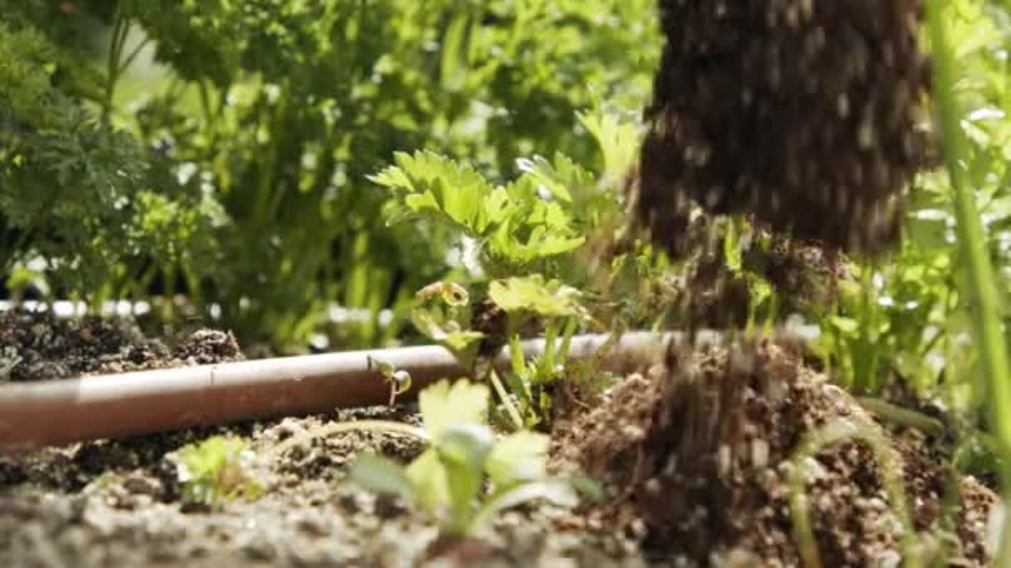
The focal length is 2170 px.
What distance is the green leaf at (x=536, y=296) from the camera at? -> 79.3 cm
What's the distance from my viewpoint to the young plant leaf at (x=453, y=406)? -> 72.0 cm
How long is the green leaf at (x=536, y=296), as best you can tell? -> 3.5 cm
